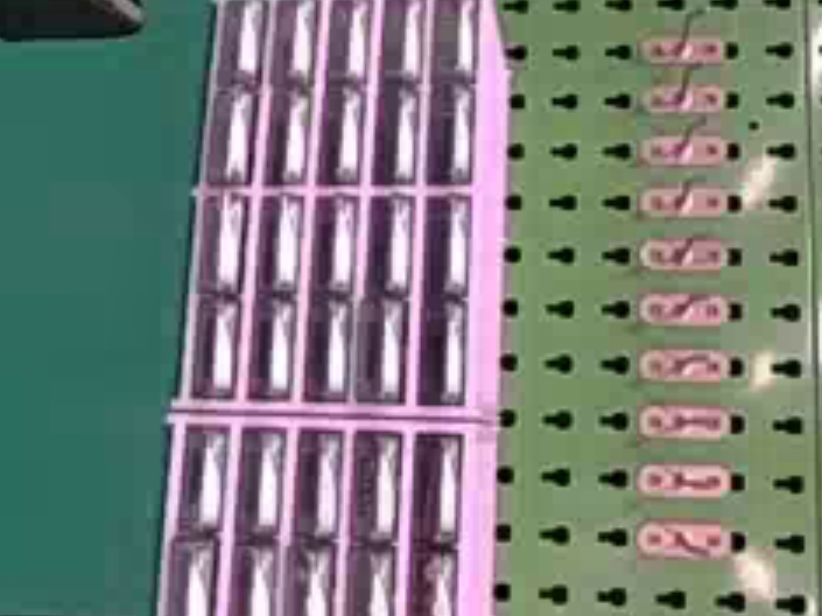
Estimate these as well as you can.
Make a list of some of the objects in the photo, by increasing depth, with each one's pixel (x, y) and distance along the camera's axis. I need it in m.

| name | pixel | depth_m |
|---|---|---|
| pink pegboard hook | [662, 540] | 0.642 |
| pink pegboard hook | [669, 481] | 0.648 |
| pink pegboard hook | [655, 421] | 0.659 |
| pink pegboard hook | [655, 365] | 0.666 |
| pink pegboard hook | [655, 309] | 0.673 |
| pink pegboard hook | [659, 253] | 0.680 |
| pink pegboard hook | [687, 197] | 0.685 |
| pink pegboard hook | [694, 148] | 0.690 |
| pink pegboard hook | [687, 96] | 0.700 |
| pink pegboard hook | [690, 47] | 0.707 |

